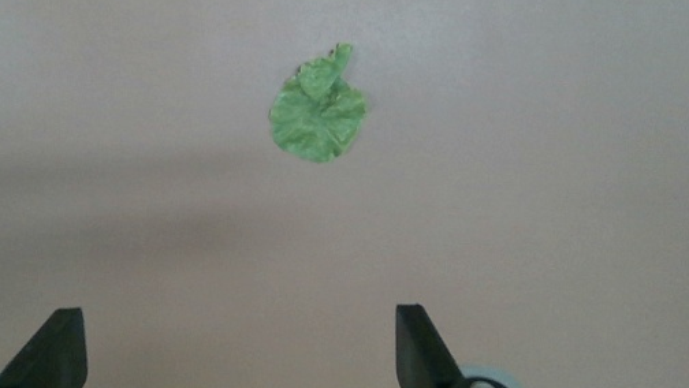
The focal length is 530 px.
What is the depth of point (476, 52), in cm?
62.2
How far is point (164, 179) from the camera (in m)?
0.638
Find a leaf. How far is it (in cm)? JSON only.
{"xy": [317, 112], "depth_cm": 62.6}
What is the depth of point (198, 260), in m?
0.645
